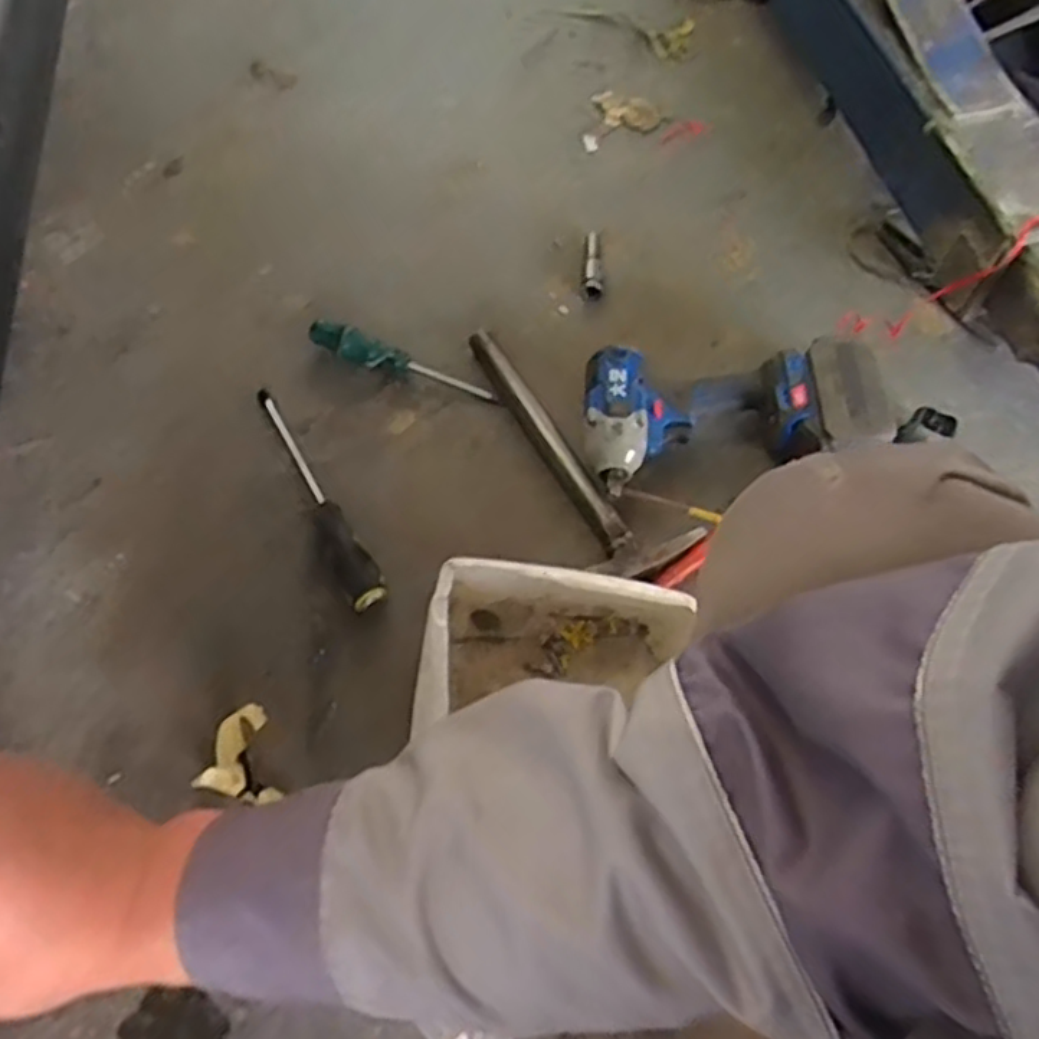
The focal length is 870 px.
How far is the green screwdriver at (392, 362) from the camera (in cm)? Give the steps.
Opposite edges: (316, 320), (495, 404)
Real span across the view ~ 18.7 cm
Span in pixels = sqrt((495 - 316)**2 + (404 - 320)**2) = 198 px
Depth = focal length * real span / span in pixels = 870 * 18.7 / 198 = 82.2 cm
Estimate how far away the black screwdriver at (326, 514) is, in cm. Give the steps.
Opposite edges: (257, 394), (384, 599)
Real span across the view ~ 21.3 cm
Span in pixels = sqrt((384 - 257)**2 + (599 - 394)**2) = 241 px
Depth = focal length * real span / span in pixels = 870 * 21.3 / 241 = 76.9 cm
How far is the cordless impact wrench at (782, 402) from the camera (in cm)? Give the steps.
Opposite edges: (583, 429), (879, 368)
Real span across the view ~ 26.9 cm
Span in pixels = sqrt((879 - 583)**2 + (429 - 368)**2) = 302 px
Depth = focal length * real span / span in pixels = 870 * 26.9 / 302 = 77.5 cm
